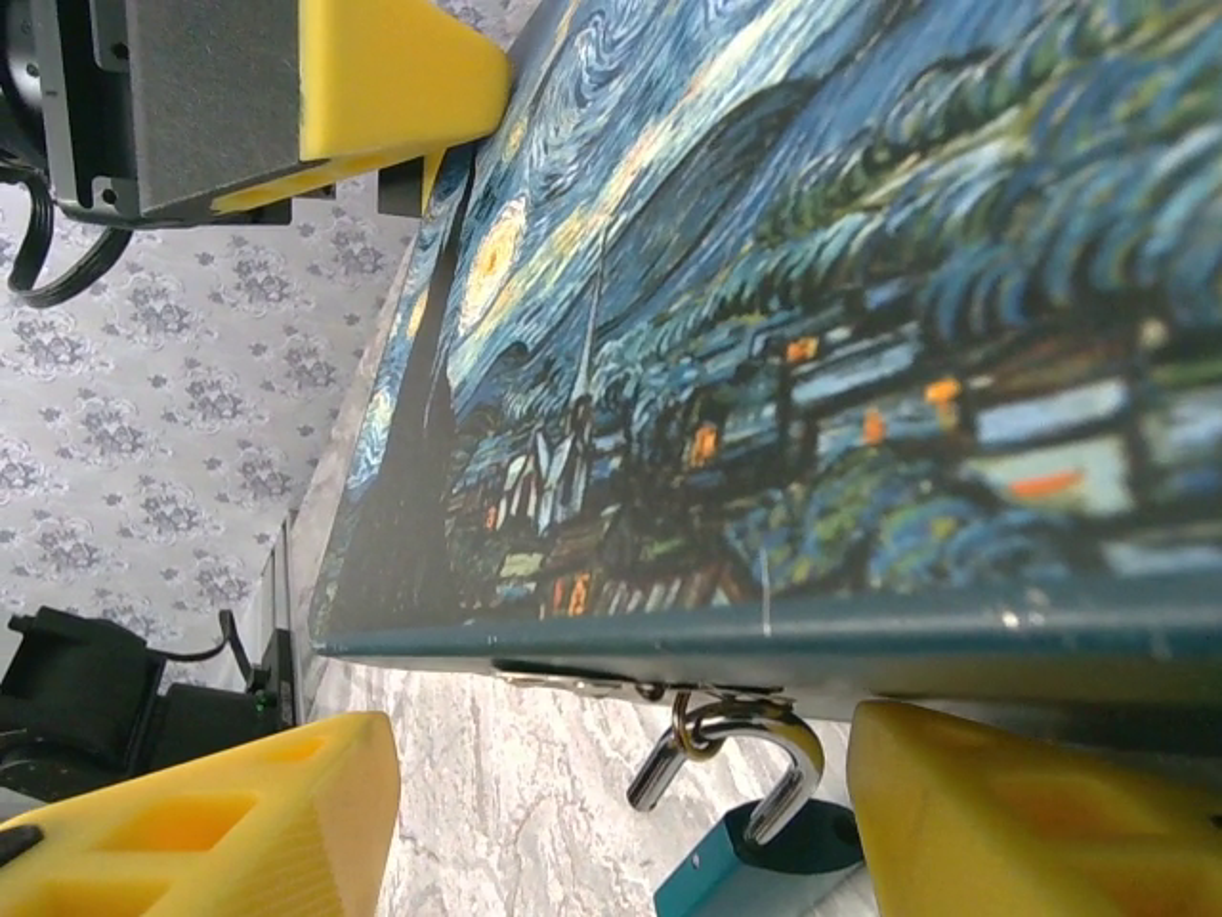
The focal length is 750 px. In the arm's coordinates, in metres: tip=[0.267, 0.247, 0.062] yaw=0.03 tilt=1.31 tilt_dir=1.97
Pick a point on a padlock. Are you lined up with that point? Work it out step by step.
Padlock: pixel (778, 851)
Spot straight below the gripper: (622, 741)
Gap right in the image ~ -0.004 m
Gap up in the image ~ -0.008 m
Image right, in the arm's axes = (cos(yaw), sin(yaw)) = (cos(0.03), sin(0.03)) = (1.000, 0.030)
Image up, in the arm's axes = (-sin(yaw), cos(yaw)) = (-0.030, 1.000)
Move = gap right * image right + gap up * image up = -0.004 * (1.000, 0.030) + (-0.008) * (-0.030, 1.000) = (-0.004, -0.008) m
Target = tip + move = (0.267, 0.247) + (-0.004, -0.008) = (0.263, 0.239) m
Length of the move = sqrt((-0.004)**2 + (-0.008)**2) = 0.009 m
Lined up (within 0.02 m)? 0.009 < 0.02, so yes
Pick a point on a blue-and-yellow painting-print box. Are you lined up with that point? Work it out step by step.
Blue-and-yellow painting-print box: pixel (808, 386)
Spot straight below the gripper: (622, 741)
Gap right in the image ~ 0.055 m
Gap up in the image ~ 0.003 m
Image right, in the arm's axes = (cos(yaw), sin(yaw)) = (cos(0.03), sin(0.03)) = (1.000, 0.030)
Image up, in the arm's axes = (-sin(yaw), cos(yaw)) = (-0.030, 1.000)
Move = gap right * image right + gap up * image up = 0.055 * (1.000, 0.030) + 0.003 * (-0.030, 1.000) = (0.055, 0.005) m
Target = tip + move = (0.267, 0.247) + (0.055, 0.005) = (0.322, 0.252) m
Length of the move = sqrt(0.055**2 + 0.005**2) = 0.055 m
Lined up (within 0.02 m)? 0.055 >= 0.02, so no
